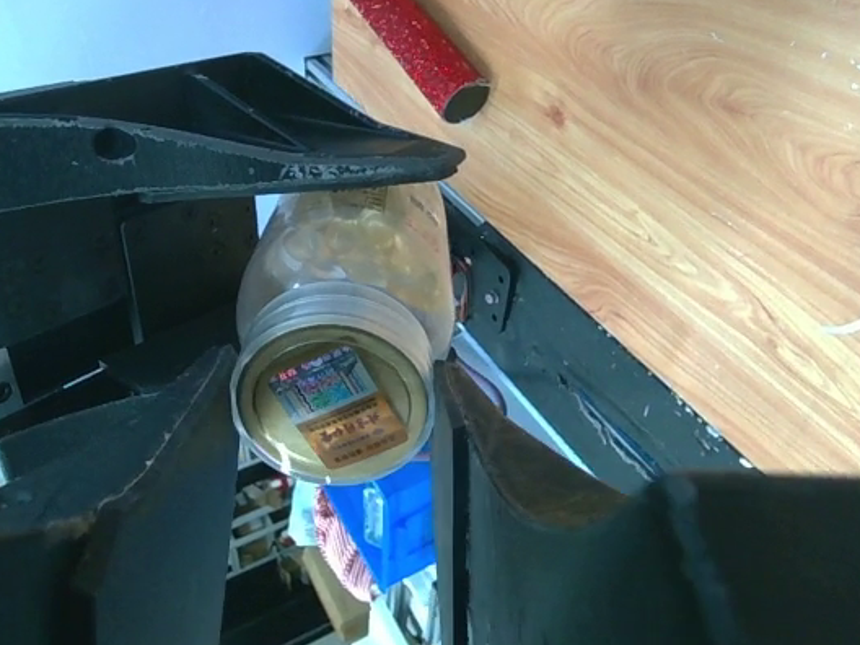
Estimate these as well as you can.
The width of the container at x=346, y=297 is 43 millimetres.
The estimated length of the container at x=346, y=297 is 65 millimetres.
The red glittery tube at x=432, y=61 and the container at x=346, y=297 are 405 millimetres apart.
